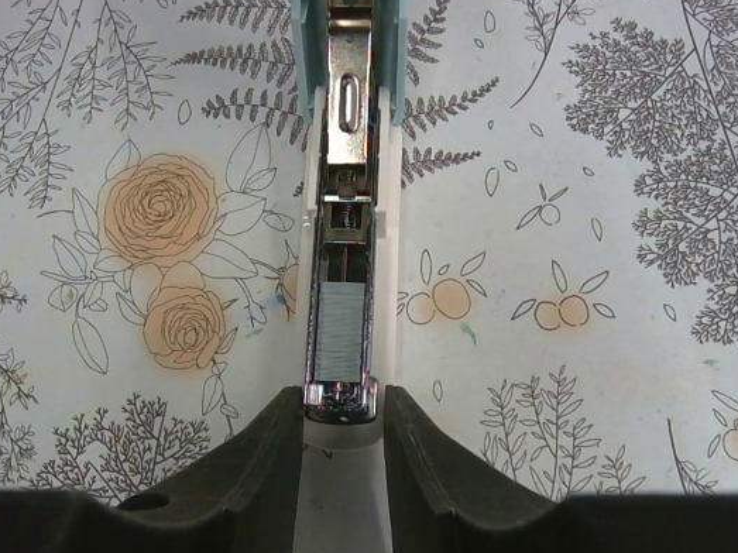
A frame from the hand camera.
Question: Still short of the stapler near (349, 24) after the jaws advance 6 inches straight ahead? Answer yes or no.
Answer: No

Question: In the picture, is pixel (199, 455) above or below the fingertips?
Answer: Below

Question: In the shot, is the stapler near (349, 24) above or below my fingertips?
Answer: Above

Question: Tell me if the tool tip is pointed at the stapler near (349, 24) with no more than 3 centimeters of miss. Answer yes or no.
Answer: No

